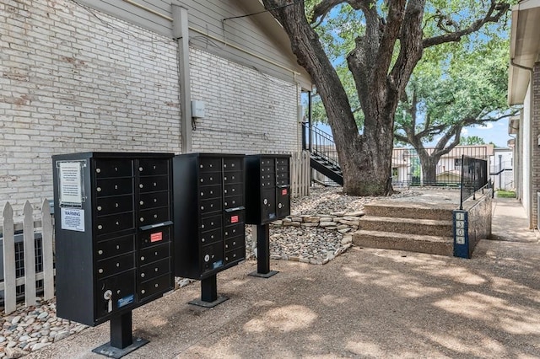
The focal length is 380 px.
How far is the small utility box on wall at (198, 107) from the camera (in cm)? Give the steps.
Edge pixels: (197, 100), (197, 118)
Real span: about 36.7 cm
Span in pixels = 118 - 100 = 18 px
Depth = focal length * real span / span in pixels = 380 * 36.7 / 18 = 774.8 cm
